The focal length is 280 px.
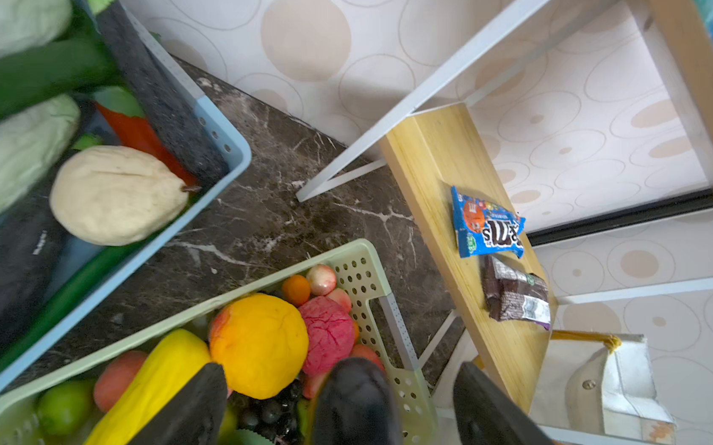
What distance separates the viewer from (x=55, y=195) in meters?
0.18

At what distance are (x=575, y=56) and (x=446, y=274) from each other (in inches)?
11.94

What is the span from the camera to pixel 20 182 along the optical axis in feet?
0.61

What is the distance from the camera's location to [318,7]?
11.66 inches

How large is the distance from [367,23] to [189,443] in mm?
359

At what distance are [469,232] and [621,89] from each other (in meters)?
0.32

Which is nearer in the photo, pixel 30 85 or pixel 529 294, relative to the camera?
pixel 30 85

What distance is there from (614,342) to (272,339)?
1.231 feet

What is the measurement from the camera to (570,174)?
0.57 metres

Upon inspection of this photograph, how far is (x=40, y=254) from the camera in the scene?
0.590 ft

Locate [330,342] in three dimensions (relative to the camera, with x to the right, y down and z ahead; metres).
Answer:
(-0.025, 0.107, 0.271)

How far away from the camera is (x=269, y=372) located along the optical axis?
19.4 centimetres

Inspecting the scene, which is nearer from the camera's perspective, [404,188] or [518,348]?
[404,188]

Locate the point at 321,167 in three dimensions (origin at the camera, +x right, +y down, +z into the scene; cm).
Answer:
(-5.3, -7.6, 41.4)

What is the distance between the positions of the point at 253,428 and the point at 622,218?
2.759 ft

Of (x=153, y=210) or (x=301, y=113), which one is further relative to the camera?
(x=301, y=113)

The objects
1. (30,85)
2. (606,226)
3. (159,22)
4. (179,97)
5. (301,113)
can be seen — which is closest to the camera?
(30,85)

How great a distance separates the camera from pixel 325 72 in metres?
0.36

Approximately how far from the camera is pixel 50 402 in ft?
0.57

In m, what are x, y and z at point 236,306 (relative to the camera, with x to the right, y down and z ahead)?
(-0.089, 0.058, 0.205)

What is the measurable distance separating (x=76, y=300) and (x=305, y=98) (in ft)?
1.07

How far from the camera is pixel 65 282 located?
20.0 cm

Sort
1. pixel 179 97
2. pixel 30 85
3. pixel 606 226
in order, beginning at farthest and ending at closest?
pixel 606 226 → pixel 179 97 → pixel 30 85
